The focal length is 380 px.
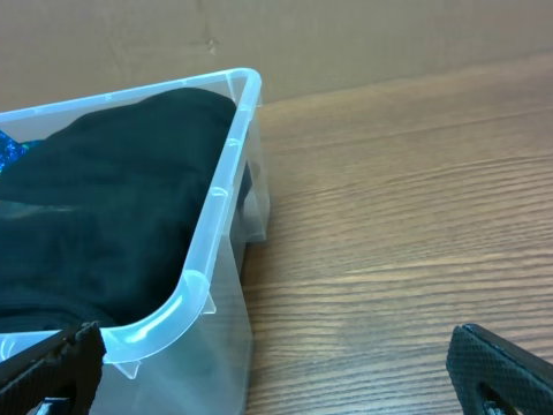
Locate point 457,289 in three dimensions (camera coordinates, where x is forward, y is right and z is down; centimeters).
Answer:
(27.6, 13.4, 6.1)

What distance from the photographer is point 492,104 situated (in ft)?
1.54

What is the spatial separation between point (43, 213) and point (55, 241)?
27 millimetres

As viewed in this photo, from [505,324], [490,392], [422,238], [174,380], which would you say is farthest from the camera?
[422,238]

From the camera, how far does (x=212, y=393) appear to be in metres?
0.20

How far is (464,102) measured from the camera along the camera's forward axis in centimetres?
49.0

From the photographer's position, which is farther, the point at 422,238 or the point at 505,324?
the point at 422,238

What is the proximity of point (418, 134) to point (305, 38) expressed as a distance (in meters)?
0.24

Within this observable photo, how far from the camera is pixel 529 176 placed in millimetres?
353

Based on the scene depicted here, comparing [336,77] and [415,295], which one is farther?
[336,77]

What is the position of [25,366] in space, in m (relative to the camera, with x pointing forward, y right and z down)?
(0.068, -0.046, 0.029)

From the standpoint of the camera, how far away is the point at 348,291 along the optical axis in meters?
0.29

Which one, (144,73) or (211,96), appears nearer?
(211,96)

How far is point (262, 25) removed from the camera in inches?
21.64

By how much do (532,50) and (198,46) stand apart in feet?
1.67

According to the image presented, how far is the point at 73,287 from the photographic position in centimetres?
18.4

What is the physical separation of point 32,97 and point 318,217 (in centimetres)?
55.1

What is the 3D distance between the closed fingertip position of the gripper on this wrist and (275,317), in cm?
20.0

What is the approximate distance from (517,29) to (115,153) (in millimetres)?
596

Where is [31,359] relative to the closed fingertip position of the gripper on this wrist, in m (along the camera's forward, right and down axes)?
(-0.025, -0.046, -0.006)

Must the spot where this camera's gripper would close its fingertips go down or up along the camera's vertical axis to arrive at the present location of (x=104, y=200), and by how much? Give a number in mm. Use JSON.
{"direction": "up", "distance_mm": 39}

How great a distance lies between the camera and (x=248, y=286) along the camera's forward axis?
31.8 centimetres

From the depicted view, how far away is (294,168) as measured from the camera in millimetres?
443

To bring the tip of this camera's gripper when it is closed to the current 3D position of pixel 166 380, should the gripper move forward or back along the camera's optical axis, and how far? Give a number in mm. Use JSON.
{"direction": "forward", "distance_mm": 75}

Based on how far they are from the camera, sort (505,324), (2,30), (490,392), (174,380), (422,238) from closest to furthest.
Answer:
(490,392) → (174,380) → (505,324) → (422,238) → (2,30)

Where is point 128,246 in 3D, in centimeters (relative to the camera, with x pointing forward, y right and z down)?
(19.8, -7.9, 2.0)

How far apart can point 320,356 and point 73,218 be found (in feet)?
0.59
